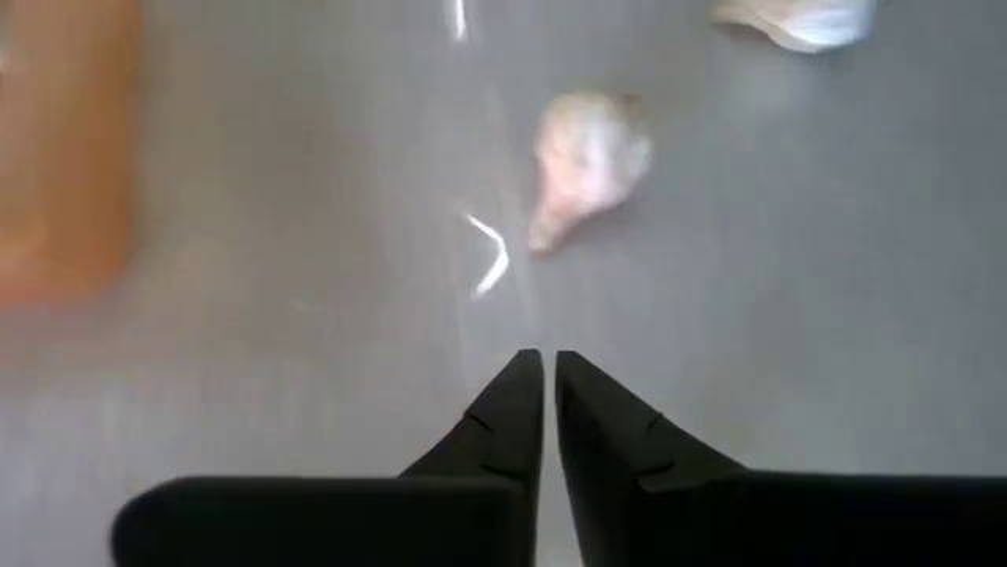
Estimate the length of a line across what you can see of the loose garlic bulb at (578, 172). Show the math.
True span ≈ 3.7 cm
Opposite edges: (540, 169), (640, 178)
Span in pixels = √((640 - 540)² + (178 - 169)²) = 100 px
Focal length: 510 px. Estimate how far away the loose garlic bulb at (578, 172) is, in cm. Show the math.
Depth = focal length · true span / span in pixels = 510 · 3.7 / 100 = 18.9 cm
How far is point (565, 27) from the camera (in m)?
0.24
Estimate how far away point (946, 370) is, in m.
0.20
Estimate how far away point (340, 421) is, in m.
0.19
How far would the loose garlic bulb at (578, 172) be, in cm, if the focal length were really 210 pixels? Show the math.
Depth = focal length · true span / span in pixels = 210 · 3.7 / 100 = 7.8 cm
